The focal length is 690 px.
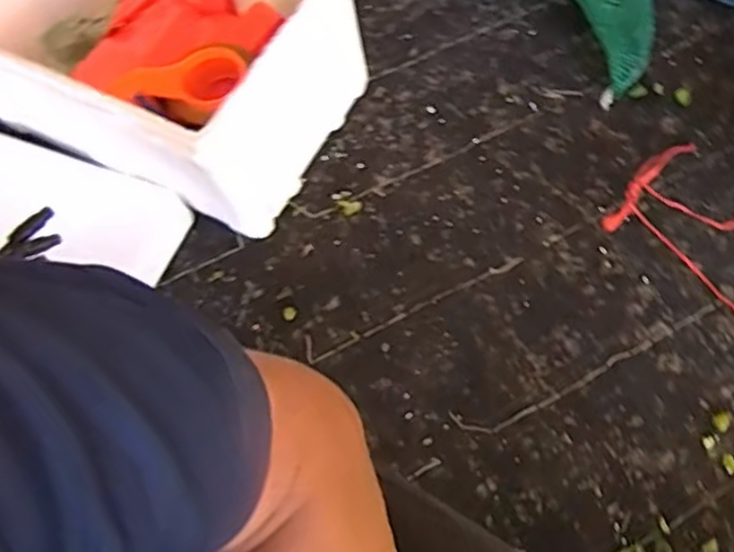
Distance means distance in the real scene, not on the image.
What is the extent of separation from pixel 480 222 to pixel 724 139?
0.359 metres

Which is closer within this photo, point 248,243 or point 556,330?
point 556,330

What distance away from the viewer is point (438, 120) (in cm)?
95.4

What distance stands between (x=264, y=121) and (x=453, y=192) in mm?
258

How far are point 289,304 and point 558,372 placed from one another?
342 millimetres

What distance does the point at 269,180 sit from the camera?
89.3 cm

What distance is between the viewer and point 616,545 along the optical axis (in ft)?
2.438

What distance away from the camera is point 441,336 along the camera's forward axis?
0.850 meters

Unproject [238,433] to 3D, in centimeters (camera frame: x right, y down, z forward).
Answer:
(-4.7, 6.0, 29.3)

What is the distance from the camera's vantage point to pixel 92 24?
100.8cm

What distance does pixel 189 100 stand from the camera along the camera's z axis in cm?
82.9

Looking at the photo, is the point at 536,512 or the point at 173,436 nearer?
the point at 173,436

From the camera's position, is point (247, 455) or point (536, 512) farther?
point (536, 512)

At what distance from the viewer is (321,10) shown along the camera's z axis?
812 millimetres

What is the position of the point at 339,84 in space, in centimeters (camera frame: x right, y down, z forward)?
(-3.5, -26.1, 93.4)

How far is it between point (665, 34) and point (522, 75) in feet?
0.727

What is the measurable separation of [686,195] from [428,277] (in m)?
0.362

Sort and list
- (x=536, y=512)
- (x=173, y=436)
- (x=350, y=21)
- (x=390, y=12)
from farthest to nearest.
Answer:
(x=390, y=12) → (x=350, y=21) → (x=536, y=512) → (x=173, y=436)

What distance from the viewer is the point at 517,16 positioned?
98.5cm

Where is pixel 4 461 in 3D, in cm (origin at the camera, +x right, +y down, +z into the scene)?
(-9.0, 4.6, 20.6)

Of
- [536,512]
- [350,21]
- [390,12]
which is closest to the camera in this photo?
[536,512]

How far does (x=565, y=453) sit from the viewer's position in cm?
78.2

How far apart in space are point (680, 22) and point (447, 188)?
43.4 centimetres
